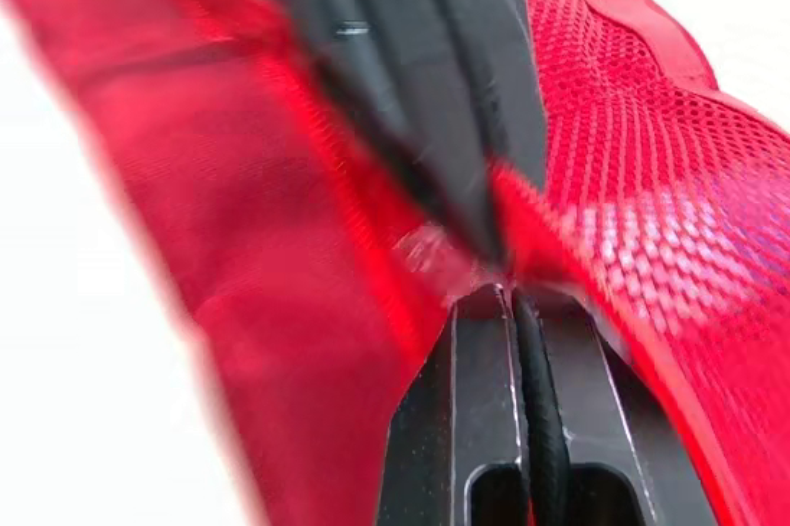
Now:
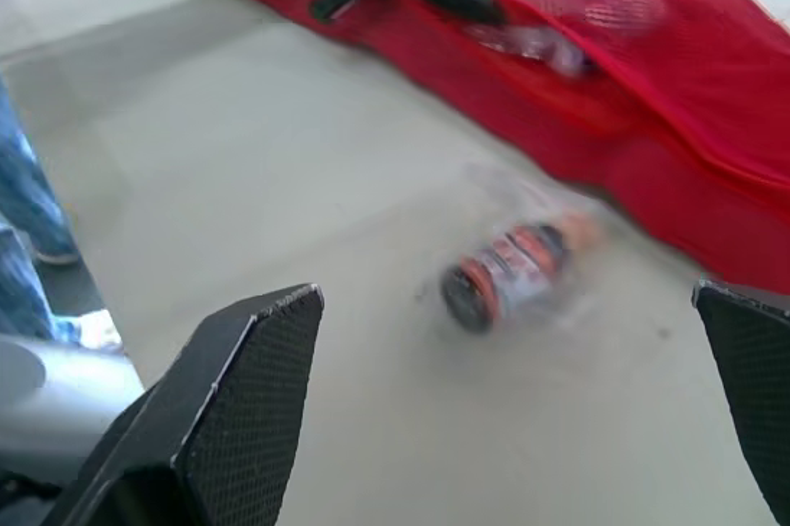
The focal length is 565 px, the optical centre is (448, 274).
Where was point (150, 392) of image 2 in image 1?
on the gripper
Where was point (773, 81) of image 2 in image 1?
out of view
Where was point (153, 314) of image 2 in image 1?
out of view
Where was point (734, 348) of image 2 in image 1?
on the gripper
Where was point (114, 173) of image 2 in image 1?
out of view
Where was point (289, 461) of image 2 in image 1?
on the gripper
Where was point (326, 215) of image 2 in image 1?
out of view
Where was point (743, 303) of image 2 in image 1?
on the gripper
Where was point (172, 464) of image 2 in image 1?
on the gripper
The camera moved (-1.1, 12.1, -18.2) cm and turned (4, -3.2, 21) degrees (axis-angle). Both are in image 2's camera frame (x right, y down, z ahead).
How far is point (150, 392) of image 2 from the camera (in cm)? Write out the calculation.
Same point in image 1: it moves with the camera, so can't triangulate
Depth ≈ 6.6 cm
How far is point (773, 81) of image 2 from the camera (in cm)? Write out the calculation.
Same point in image 1: out of view, so can't triangulate
Depth ≈ 28.1 cm
